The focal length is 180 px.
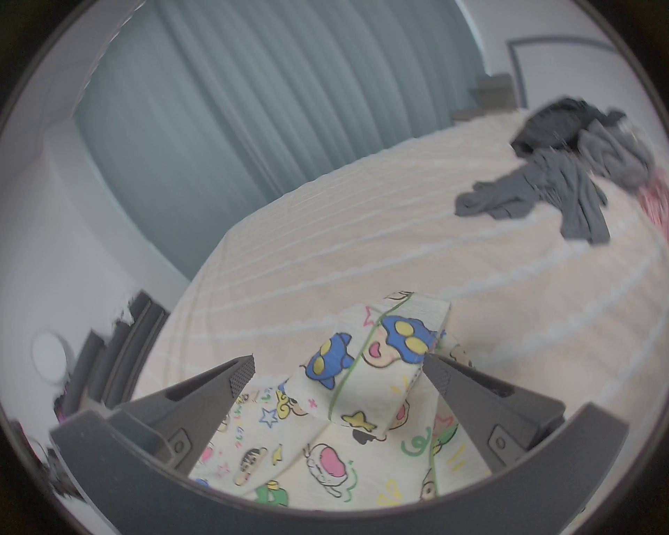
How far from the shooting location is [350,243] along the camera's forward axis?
0.324 meters

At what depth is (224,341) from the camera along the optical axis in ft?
0.954

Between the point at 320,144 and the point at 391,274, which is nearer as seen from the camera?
the point at 391,274

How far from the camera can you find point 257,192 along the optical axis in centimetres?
123.7

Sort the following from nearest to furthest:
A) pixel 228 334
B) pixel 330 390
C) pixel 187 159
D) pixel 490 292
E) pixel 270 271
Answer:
pixel 330 390
pixel 490 292
pixel 228 334
pixel 270 271
pixel 187 159

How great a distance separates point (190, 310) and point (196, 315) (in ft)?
0.271

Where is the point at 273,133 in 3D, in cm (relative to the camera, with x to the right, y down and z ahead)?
(-39.3, -86.6, 96.9)

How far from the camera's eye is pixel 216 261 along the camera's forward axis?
71.2 centimetres

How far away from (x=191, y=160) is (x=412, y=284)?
65.45 inches

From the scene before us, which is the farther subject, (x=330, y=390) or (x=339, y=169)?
(x=339, y=169)

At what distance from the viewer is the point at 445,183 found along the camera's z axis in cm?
32.6

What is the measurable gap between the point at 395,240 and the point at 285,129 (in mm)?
1154

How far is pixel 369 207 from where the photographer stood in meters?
0.394

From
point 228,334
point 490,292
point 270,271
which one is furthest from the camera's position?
point 270,271

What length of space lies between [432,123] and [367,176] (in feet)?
3.006

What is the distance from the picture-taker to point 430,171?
1.291 feet

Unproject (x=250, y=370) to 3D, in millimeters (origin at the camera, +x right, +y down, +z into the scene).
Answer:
(-45, 54, 83)

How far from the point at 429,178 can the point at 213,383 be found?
19.13 inches

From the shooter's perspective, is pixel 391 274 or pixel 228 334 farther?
pixel 228 334

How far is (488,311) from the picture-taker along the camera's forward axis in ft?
0.448

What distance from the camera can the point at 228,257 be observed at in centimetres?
63.8

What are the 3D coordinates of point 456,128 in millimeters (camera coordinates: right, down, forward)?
(564, -644, 602)

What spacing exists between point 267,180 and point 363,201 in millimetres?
1030
